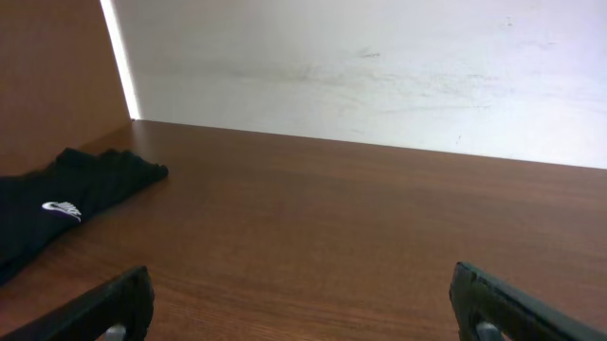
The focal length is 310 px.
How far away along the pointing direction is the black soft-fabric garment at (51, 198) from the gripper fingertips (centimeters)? About 25.4 centimeters, forward only.
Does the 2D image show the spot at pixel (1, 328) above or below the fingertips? In the 2D image, the spot at pixel (1, 328) is below the fingertips.
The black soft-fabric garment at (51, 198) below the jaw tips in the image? No.
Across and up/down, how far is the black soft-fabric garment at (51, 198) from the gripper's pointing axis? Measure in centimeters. It's 31.4 centimeters left and 12.5 centimeters down in the gripper's frame.
